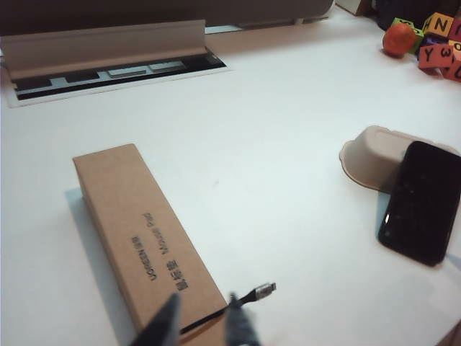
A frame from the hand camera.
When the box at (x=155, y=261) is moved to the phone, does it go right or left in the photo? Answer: Right.
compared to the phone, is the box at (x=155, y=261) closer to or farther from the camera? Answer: Closer.
